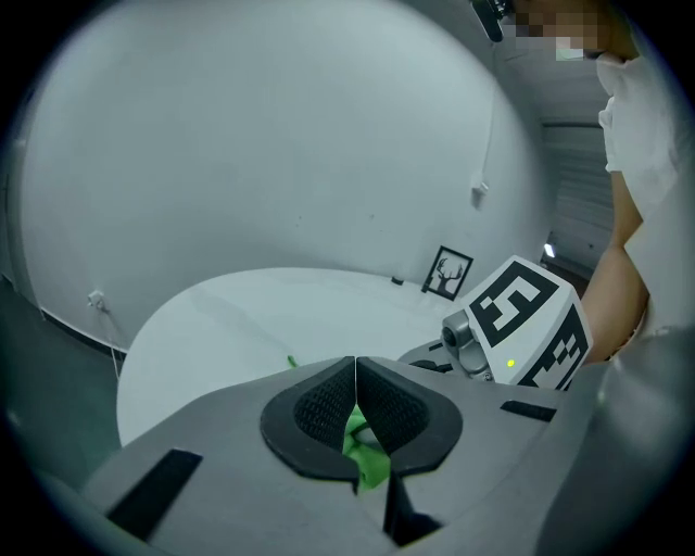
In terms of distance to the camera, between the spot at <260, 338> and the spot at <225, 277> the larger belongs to the spot at <225, 277>.
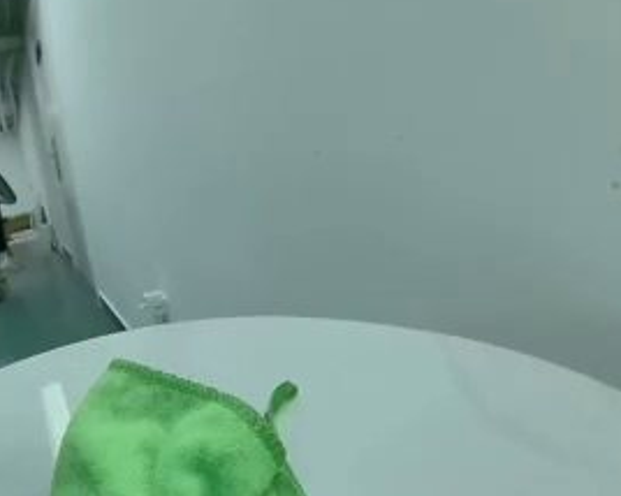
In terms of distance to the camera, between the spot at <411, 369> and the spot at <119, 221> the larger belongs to the spot at <119, 221>.
